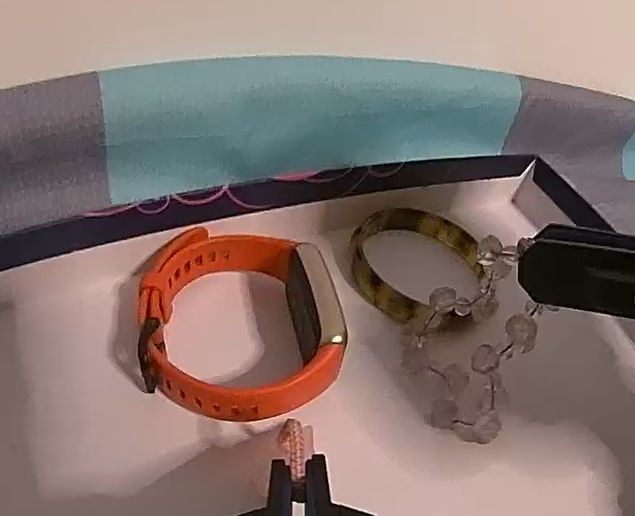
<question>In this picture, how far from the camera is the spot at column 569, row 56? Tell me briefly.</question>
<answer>Looks like 32.9 centimetres.</answer>
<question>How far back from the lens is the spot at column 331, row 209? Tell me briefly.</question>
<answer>Its depth is about 20.5 centimetres.</answer>
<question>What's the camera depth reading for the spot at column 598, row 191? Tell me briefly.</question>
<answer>30.9 centimetres.</answer>
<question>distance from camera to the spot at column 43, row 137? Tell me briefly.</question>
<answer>Around 19.6 centimetres.</answer>
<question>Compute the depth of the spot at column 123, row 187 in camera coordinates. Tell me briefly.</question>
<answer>Maybe 23.0 centimetres.</answer>
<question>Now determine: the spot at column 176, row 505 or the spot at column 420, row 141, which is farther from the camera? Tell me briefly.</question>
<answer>The spot at column 420, row 141 is the more distant one.</answer>
